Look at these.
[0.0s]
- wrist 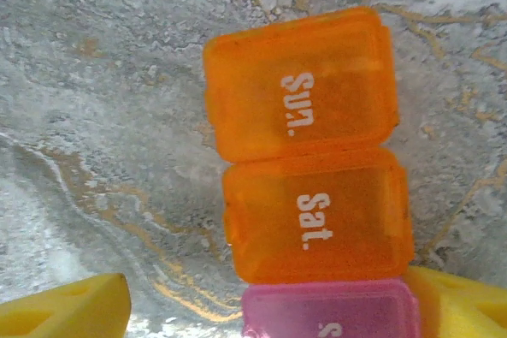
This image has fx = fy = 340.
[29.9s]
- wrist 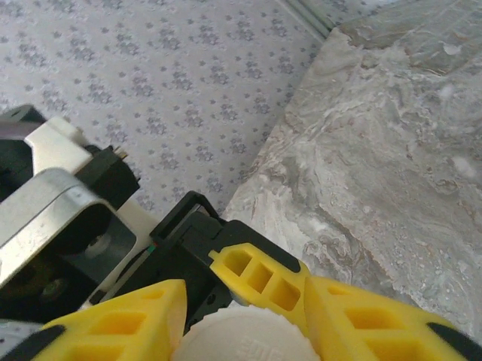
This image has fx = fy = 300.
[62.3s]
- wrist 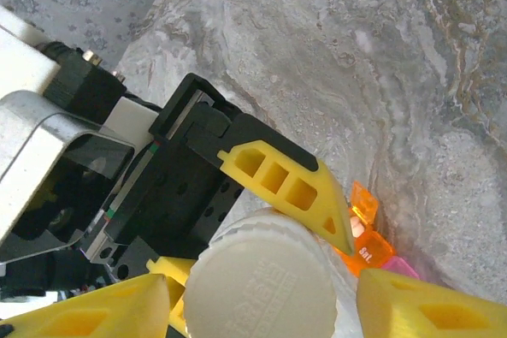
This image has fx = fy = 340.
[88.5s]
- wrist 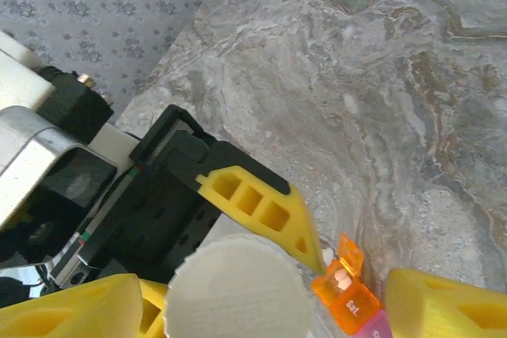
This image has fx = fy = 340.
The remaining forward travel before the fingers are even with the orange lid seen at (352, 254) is 15cm.
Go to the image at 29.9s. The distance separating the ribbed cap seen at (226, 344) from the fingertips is 2cm.
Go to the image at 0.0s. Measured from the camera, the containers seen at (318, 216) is 7cm away.
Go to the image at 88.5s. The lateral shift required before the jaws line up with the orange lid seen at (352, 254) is 8cm to the right.
